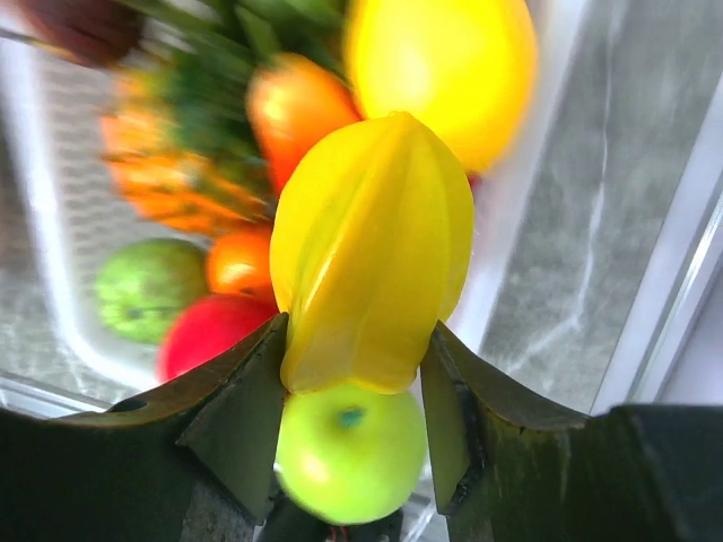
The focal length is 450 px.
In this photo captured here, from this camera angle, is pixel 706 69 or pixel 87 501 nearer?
pixel 87 501

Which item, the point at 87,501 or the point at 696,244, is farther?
the point at 696,244

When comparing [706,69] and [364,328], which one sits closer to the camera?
[364,328]

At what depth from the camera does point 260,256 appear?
273 millimetres

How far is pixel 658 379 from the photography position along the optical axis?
33.2 centimetres

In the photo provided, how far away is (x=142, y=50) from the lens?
21.3 centimetres

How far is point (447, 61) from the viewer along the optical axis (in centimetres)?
13.9

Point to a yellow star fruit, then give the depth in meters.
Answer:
(373, 237), 0.111 meters

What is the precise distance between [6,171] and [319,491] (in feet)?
1.334

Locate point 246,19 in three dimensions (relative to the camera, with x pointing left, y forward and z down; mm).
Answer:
(45, 161, -91)

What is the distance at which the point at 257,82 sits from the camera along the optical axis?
0.176 meters

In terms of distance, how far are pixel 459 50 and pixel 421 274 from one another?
73mm

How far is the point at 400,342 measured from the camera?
0.132m

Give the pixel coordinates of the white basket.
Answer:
(45, 271)

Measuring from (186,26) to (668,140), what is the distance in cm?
26.2

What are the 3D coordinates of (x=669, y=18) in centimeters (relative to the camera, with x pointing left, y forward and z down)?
(-15.9, 23.3, -13.3)

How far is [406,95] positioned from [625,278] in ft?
0.732

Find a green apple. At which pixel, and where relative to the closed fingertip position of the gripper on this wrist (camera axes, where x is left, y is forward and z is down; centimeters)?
[350, 452], offset (0.4, 5.3, 6.5)

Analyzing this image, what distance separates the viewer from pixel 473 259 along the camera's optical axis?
0.667ft

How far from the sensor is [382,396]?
0.214m
